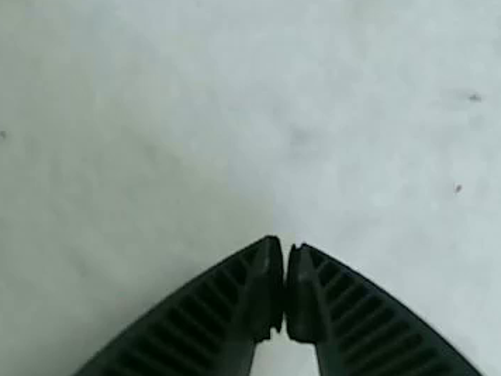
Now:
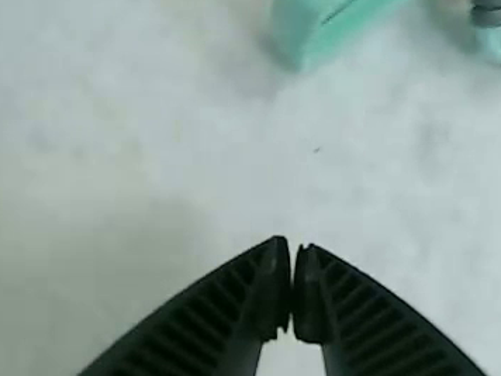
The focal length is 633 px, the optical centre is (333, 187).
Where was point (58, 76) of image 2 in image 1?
out of view
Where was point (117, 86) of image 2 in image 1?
out of view
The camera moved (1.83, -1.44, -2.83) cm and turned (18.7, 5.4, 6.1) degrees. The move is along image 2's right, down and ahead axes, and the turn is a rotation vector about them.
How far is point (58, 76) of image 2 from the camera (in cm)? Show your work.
Match in image 1: out of view, so can't triangulate
Depth ≈ 20.0 cm
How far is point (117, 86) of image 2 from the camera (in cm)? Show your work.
Match in image 1: out of view, so can't triangulate
Depth ≈ 20.0 cm
